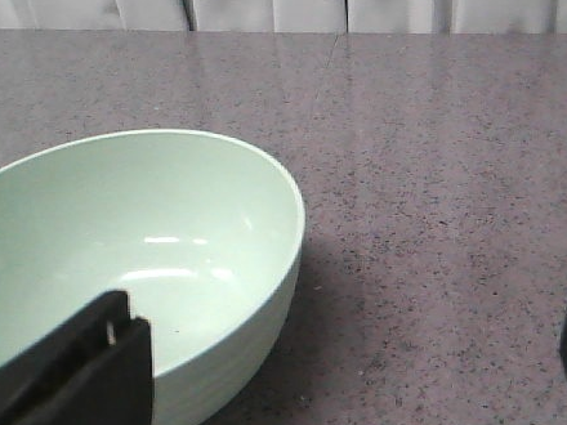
[request] Along the approach axis, how far is the bowl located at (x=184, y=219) ahead of the jaws, in cm? Use a full sentence.
[reply] In the gripper's forward direction, the gap from the tips to the bowl measures 27.2cm.
[request] Would a move to the left bring the gripper in line with the bowl? True or false?
[reply] True.
